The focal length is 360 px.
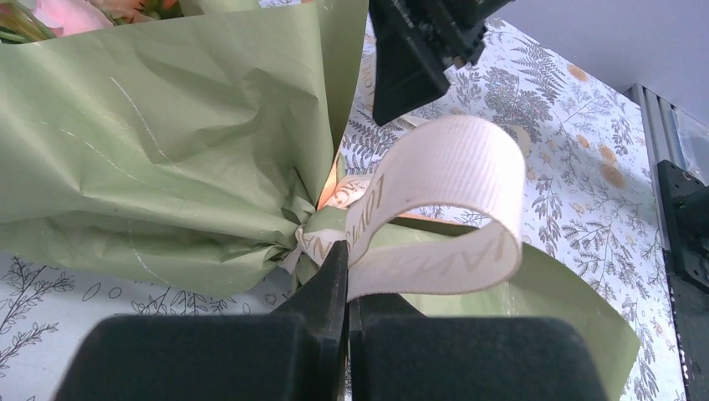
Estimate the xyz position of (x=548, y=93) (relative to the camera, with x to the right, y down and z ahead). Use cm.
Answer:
(27.2, -15.6, 50.3)

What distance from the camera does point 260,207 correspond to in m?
0.198

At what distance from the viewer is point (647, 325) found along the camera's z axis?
0.330 metres

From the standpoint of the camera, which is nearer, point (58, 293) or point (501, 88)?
point (58, 293)

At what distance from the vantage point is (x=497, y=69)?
488 millimetres

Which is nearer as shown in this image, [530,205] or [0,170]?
[0,170]

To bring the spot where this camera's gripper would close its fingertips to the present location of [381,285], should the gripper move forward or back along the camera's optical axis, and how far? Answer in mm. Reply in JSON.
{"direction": "back", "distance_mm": 51}

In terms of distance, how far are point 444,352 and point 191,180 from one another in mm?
184

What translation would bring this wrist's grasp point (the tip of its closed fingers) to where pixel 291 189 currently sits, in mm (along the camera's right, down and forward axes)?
(-35, -27, 57)

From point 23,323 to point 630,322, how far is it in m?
0.447

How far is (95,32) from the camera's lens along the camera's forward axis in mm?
151

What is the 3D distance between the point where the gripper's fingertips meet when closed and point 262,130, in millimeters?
86

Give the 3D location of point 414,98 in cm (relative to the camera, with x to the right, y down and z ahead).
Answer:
(4.6, -8.5, 28.7)

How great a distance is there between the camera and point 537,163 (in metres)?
0.406

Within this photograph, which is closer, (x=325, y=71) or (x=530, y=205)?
(x=325, y=71)

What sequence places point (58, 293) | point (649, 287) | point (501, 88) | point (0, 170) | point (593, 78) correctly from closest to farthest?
point (0, 170) → point (58, 293) → point (649, 287) → point (501, 88) → point (593, 78)

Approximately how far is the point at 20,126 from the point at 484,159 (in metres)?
0.176

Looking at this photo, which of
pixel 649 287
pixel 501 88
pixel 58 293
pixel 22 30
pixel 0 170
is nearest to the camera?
pixel 0 170

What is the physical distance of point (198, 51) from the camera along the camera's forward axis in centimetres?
16.4

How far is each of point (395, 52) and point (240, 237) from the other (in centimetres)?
17.8

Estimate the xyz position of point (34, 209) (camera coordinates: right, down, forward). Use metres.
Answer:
(-0.146, 0.002, 0.161)

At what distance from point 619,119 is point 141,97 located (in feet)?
2.054

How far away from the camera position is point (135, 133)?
17.4 centimetres

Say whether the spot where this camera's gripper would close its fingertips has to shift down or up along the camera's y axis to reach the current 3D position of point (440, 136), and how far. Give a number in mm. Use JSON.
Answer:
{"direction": "up", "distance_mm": 34}

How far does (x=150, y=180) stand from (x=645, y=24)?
0.744 metres

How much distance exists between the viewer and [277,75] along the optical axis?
17.1 cm

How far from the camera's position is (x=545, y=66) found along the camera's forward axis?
0.546 m
